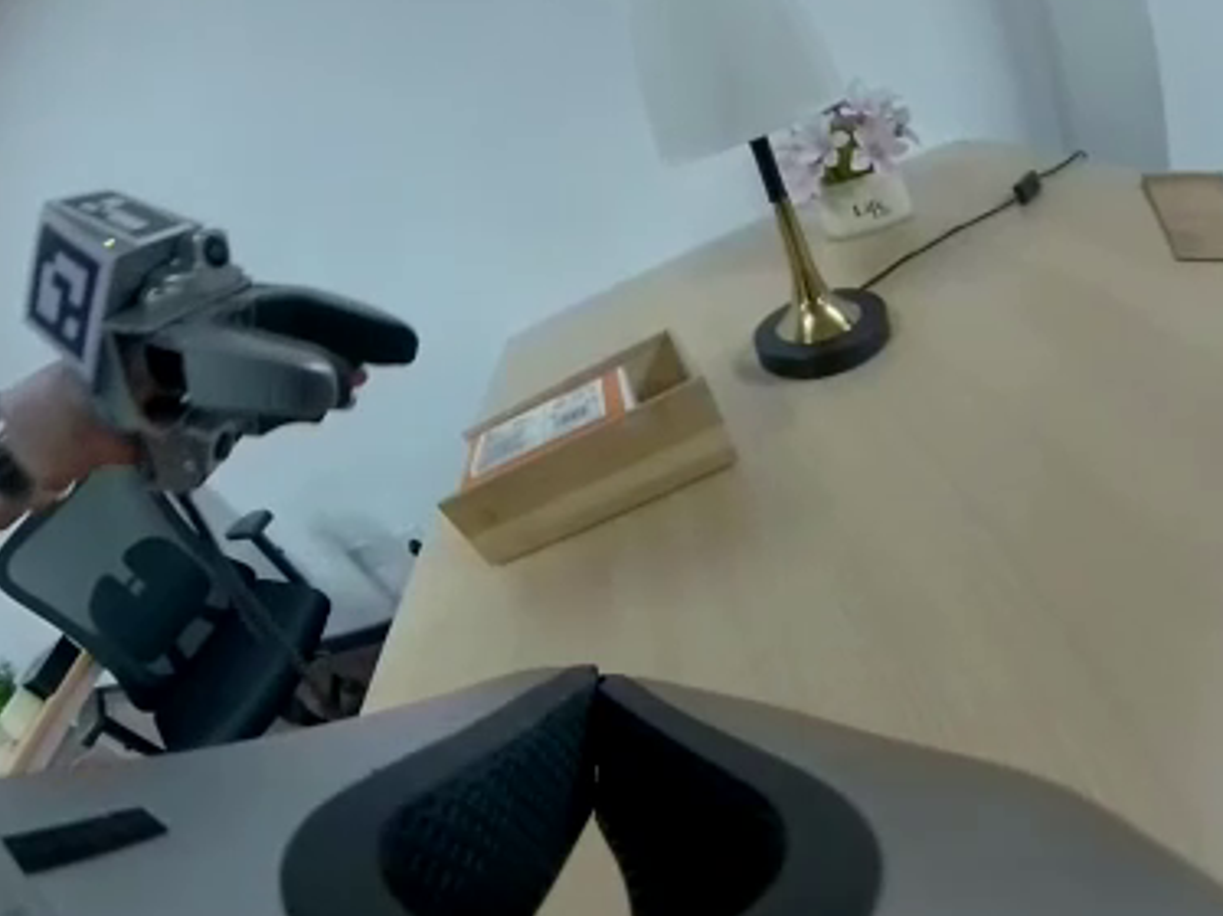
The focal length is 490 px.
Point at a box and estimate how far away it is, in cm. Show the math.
Location: (600, 466)
Edges: (448, 515), (708, 392)
Apparent span = √((708 - 448)² + (515 - 392)²) = 288 px
Physical span ≈ 22.6 cm
Depth = focal length · physical span / apparent span = 490 · 22.6 / 288 = 38.5 cm
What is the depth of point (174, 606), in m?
1.00
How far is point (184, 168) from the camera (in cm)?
80.6
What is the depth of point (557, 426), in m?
0.39
